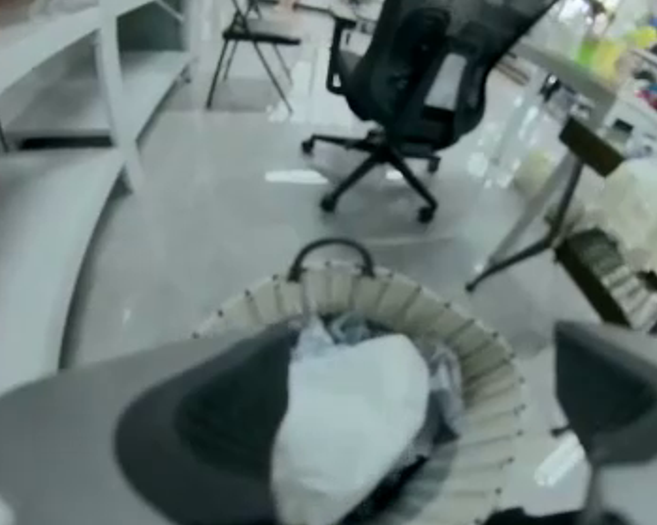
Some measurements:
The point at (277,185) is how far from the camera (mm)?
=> 1089 mm.
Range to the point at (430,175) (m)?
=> 1.263 m.
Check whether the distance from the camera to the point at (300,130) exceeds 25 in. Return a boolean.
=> True
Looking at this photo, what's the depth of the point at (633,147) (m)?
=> 0.326 m.
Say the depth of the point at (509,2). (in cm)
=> 42.2 cm.
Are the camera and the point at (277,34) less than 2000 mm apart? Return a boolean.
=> True
